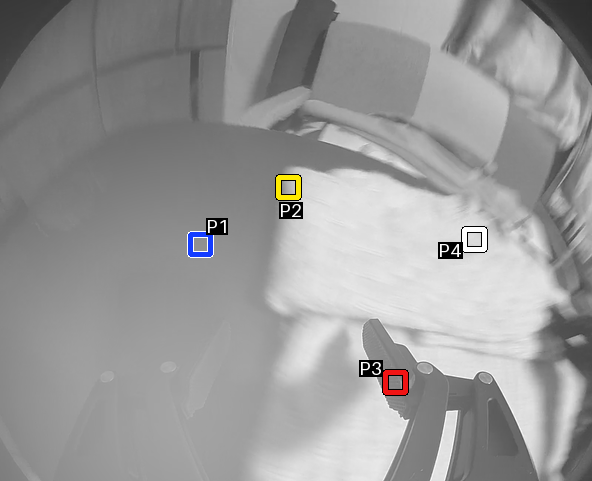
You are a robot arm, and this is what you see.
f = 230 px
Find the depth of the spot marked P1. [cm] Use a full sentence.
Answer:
The distance between the camera and the spot marked P1 comes out to 19.1 centimeters.
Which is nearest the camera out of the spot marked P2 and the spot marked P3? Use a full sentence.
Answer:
Between the spot marked P2 and the spot marked P3, the one closer to the camera is the spot marked P3.
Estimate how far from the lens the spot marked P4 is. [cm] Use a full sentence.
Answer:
The spot marked P4 has a depth from the camera of 19.2 centimeters.
